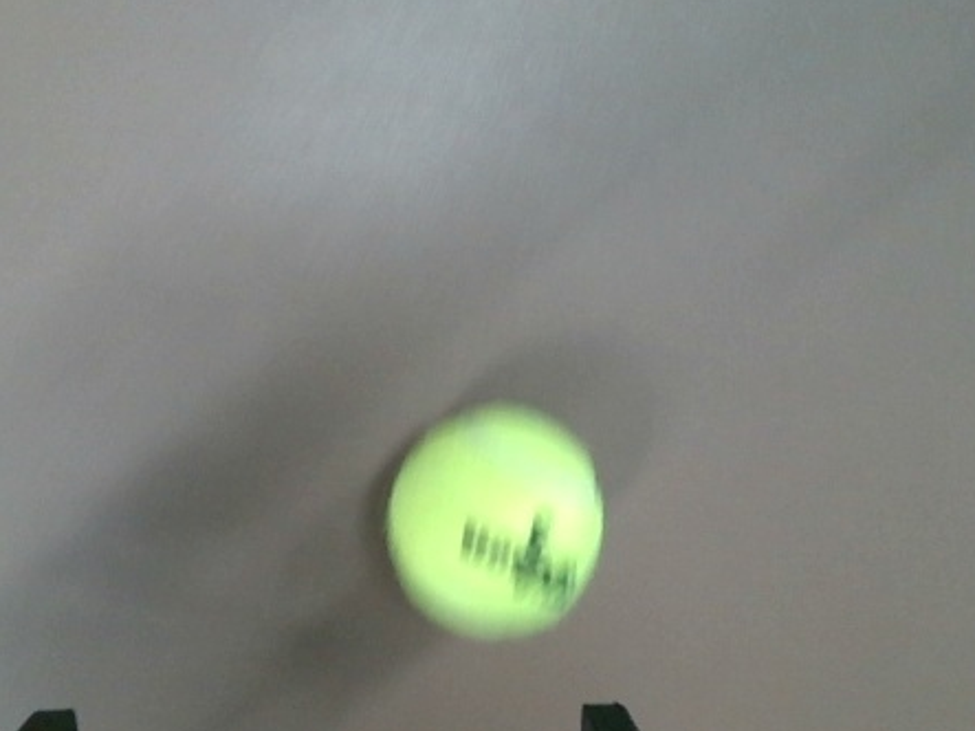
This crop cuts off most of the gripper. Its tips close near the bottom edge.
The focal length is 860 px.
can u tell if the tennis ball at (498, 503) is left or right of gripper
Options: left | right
right
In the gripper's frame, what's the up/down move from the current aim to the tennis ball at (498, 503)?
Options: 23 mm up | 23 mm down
23 mm up
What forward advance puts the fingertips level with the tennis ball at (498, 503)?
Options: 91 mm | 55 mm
91 mm
